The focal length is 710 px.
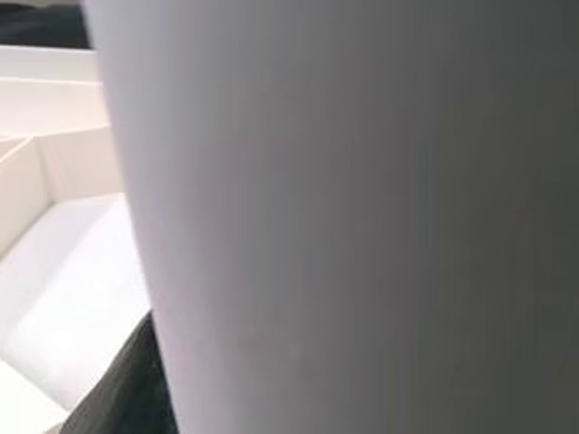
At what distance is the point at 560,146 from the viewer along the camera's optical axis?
44 millimetres

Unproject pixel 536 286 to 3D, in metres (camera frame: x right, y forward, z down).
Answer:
(0.017, 0.048, 0.005)

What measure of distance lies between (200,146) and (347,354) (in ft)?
0.061

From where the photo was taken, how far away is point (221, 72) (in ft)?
0.155

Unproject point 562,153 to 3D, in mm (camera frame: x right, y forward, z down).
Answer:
(17, 44, -4)

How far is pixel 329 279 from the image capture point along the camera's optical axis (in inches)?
1.98

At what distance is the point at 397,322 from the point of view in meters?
0.050

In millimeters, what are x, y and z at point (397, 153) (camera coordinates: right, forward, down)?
(7, 45, -4)

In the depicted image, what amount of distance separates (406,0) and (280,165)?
0.014 m

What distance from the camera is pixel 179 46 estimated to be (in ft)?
0.158

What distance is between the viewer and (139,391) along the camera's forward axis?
0.225ft

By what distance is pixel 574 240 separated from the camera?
46 millimetres

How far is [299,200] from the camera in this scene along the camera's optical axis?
0.159 feet

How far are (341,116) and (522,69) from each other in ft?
0.037

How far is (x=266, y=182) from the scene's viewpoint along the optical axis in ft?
0.161
